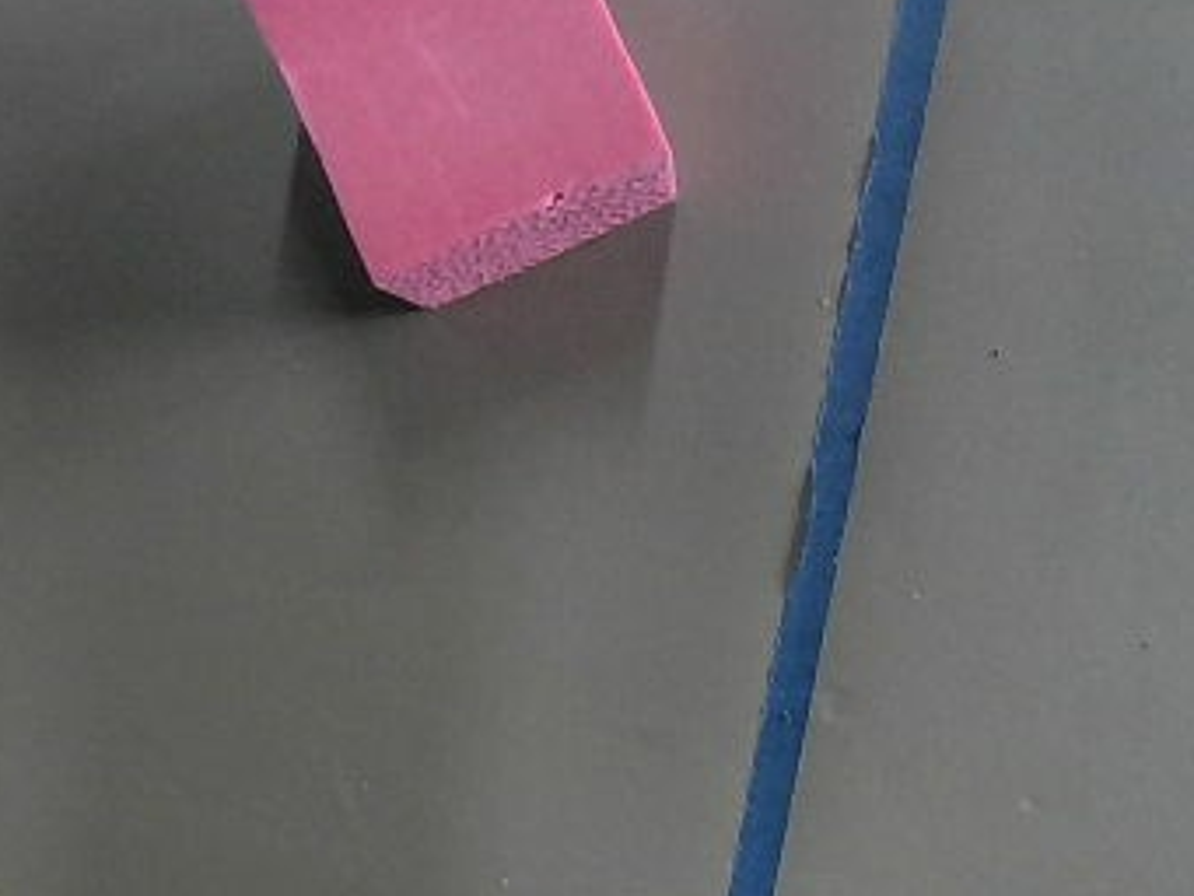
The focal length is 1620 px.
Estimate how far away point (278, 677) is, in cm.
36.3
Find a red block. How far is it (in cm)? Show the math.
Location: (442, 36)
Edge pixels: (316, 147), (607, 16)
Size in pixels = sqrt((607 - 316)^2 + (147 - 16)^2) = 319 px
Actual size: about 5.7 cm
Depth = focal length * actual size / size in pixels = 1620 * 5.7 / 319 = 28.9 cm
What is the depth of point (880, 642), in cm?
35.6
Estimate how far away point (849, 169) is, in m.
0.348
